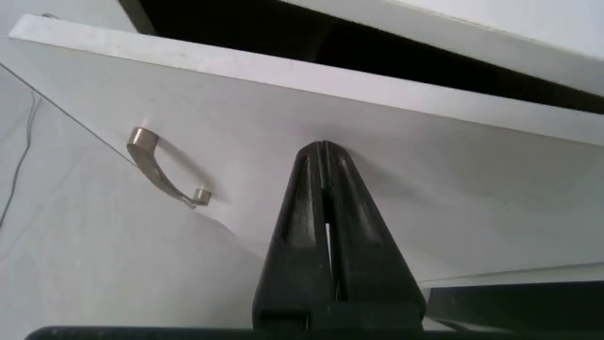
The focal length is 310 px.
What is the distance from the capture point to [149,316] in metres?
0.794

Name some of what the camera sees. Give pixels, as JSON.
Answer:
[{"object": "handle", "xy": [152, 169]}]
